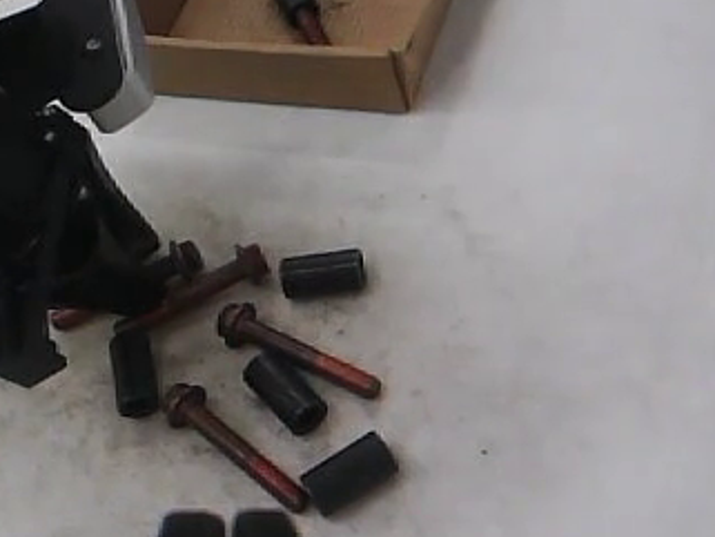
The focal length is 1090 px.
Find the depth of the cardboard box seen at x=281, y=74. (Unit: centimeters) 51.4 cm
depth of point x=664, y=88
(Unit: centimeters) 49.2 cm
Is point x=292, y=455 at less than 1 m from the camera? Yes
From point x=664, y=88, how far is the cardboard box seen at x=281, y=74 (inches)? 6.6 in
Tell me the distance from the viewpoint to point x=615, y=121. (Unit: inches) 19.2 in
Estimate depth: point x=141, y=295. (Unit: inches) 18.1 in
